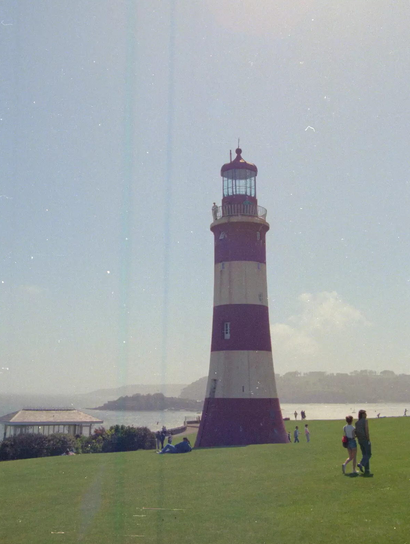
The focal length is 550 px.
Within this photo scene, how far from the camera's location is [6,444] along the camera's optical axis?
1217 inches

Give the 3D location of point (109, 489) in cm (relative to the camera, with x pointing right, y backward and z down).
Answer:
(-261, -1500, 598)

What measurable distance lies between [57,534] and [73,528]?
0.45 meters

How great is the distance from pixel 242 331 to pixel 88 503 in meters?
17.2

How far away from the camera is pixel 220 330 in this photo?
1191 inches

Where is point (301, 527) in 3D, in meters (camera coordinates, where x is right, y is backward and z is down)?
(1.75, -9.86, 4.61)

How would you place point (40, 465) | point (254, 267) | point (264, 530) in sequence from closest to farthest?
point (264, 530)
point (40, 465)
point (254, 267)

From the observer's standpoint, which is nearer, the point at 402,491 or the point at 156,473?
the point at 402,491

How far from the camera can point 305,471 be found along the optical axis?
15417mm

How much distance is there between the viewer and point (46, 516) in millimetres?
12239

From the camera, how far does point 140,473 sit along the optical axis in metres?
17.7

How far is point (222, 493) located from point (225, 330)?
16808 mm

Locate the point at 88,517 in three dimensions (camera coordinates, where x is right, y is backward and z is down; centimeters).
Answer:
(-254, -1191, 535)

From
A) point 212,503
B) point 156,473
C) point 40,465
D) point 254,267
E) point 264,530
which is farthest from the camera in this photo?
point 254,267

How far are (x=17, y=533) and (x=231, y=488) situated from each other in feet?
17.5

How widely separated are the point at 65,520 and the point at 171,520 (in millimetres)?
2479

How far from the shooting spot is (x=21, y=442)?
30.9 metres

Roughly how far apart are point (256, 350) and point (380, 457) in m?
13.0

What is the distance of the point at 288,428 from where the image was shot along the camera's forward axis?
39.9 meters

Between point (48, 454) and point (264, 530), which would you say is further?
point (48, 454)

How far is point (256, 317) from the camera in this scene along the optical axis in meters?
30.0

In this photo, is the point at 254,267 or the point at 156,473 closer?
the point at 156,473

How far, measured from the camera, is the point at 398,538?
892 cm
